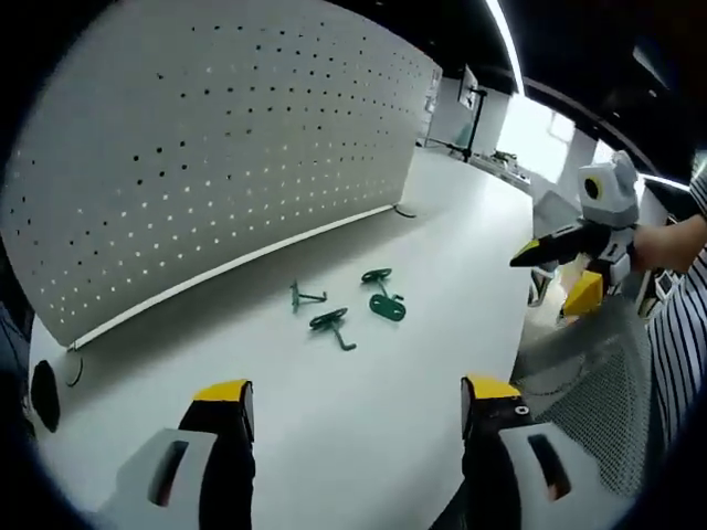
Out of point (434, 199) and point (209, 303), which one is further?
point (434, 199)

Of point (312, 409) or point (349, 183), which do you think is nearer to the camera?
point (312, 409)

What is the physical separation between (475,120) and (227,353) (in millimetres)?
2298

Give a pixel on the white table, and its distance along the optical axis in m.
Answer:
[365,387], 0.205 m

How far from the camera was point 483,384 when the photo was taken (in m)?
0.091

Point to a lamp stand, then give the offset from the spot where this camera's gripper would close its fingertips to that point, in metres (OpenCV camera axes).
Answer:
[474,129], offset (1.067, -1.327, 1.489)

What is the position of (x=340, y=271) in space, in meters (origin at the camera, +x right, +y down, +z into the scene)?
(-0.021, -0.002, 0.330)

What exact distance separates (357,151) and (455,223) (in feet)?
1.050

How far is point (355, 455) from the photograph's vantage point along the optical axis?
0.496 ft

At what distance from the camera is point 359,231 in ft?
1.386

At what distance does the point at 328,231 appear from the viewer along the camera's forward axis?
15.95 inches

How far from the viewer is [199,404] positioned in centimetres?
7.1

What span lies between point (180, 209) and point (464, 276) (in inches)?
16.64

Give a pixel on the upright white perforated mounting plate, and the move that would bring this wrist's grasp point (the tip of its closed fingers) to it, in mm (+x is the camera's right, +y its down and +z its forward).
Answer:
[209, 155], offset (-152, -174, 65)

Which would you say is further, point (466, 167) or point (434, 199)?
point (466, 167)

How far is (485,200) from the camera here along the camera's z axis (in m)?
0.809

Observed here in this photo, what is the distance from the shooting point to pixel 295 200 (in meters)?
0.319

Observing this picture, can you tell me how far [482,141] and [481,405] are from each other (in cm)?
580.8

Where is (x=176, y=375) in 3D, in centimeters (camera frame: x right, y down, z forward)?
(-17.9, 10.3, 16.5)

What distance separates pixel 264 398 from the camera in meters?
0.178
